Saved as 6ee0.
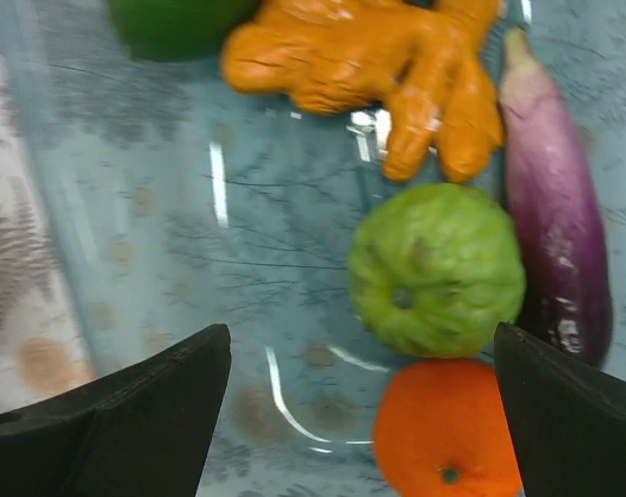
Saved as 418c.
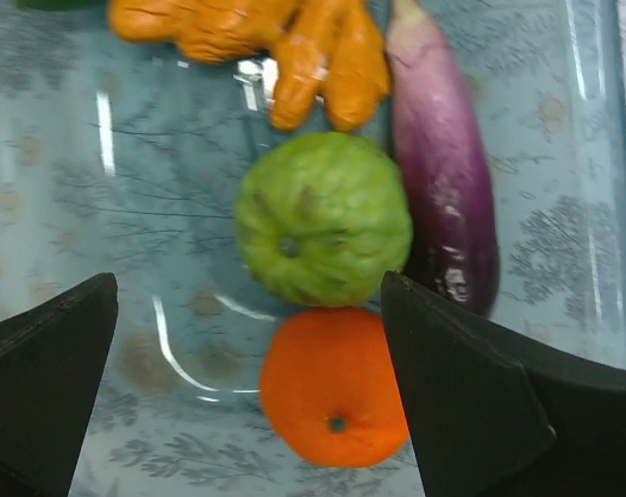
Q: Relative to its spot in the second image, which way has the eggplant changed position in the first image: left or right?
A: right
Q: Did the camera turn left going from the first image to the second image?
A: no
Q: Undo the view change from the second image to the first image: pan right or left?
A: right
